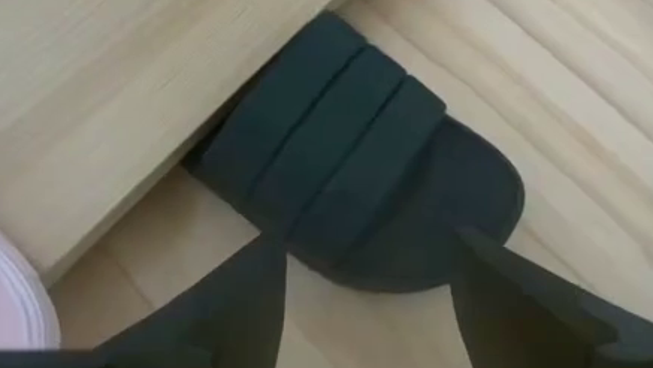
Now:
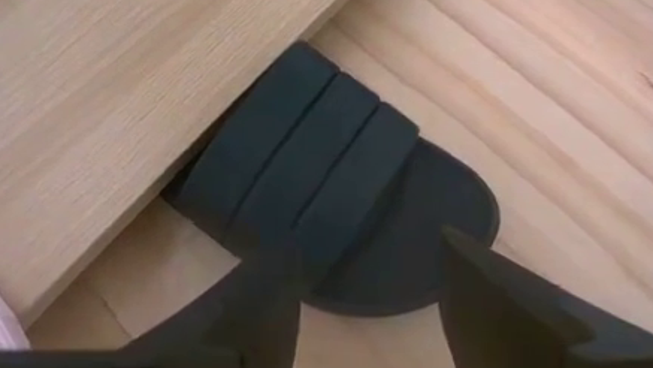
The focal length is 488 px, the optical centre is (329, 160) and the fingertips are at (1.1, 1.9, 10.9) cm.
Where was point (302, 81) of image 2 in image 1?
[328, 51]
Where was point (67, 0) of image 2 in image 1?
out of view
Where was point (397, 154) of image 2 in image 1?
[422, 131]
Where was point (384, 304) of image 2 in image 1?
[402, 279]
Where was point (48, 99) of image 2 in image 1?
[71, 64]
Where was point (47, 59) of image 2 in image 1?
[70, 23]
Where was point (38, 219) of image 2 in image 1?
[59, 183]
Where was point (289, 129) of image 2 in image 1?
[313, 100]
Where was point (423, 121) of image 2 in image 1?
[449, 98]
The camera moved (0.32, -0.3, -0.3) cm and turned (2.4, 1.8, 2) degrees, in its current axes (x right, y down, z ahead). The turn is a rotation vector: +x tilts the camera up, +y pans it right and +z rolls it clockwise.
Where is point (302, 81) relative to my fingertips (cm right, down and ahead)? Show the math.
Match in image 1: (328, 51)
Lens distortion: small
Corrected for the turn = (328, 51) rotated by (-2.4, -1.8, -2) degrees = (309, 73)
Shift in y = 73 - 81 = -8 px, too small to triangulate
Estimated depth ~ 21.4 cm
Right of the camera = (x - centre x) * depth / focal length = (302 - 329) * 21.4 / 488 = -1.2 cm
Down from the camera = (y - centre y) * depth / focal length = (81 - 160) * 21.4 / 488 = -3.5 cm
Offset = (right, down, depth) - fingertips = (-1.2, -3.5, 21.4) - (1.1, 1.9, 10.9) = (-2.3, -5.4, 10.5) cm
Would the fingertips close on that exact spot? no
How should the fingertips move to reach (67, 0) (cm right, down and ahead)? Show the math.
Match in image 1: out of view, so can't triangulate
Estimated depth ~ 24.3 cm
Right of the camera ~ -13.2 cm
Down from the camera ~ -8.1 cm
Offset = (right, down, depth) - fingertips = (-13.2, -8.1, 24.3) - (1.1, 1.9, 10.9) = (-14.3, -10.0, 13.4) cm
Would the fingertips close on that exact spot? no
